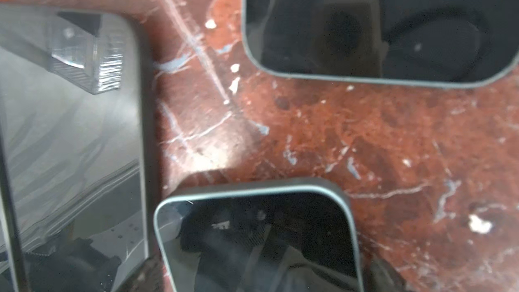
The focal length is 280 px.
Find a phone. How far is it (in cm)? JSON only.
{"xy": [259, 244], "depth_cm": 9.6}
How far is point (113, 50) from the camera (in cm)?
9.6
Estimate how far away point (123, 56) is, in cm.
9.6
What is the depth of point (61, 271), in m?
0.133
